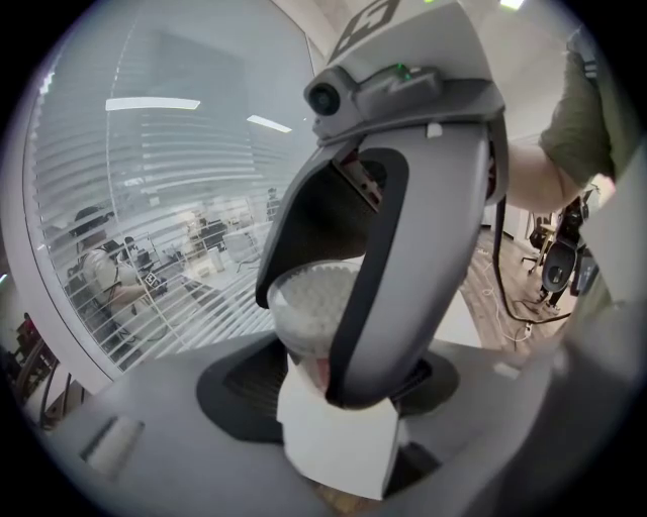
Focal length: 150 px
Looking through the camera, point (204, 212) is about twenty-nine centimetres away.
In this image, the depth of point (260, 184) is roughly forty-two centimetres.
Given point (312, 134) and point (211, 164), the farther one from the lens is point (312, 134).
